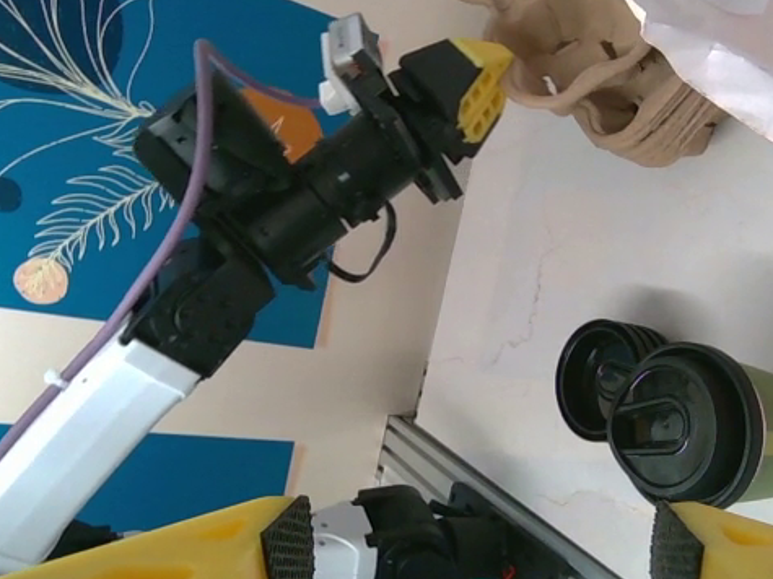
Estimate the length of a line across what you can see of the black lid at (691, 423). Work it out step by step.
Real size ~ 8.1 cm
Opposite edges: (607, 417), (760, 428)
Size in the image = sqrt((760 - 607)**2 + (428 - 417)**2) = 153 px
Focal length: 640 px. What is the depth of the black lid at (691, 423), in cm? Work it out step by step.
Depth = focal length * real size / size in the image = 640 * 8.1 / 153 = 33.9 cm
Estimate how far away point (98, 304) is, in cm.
70.3
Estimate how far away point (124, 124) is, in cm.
69.3
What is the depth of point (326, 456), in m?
0.86
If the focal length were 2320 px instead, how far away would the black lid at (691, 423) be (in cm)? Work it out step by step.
Depth = focal length * real size / size in the image = 2320 * 8.1 / 153 = 122.8 cm
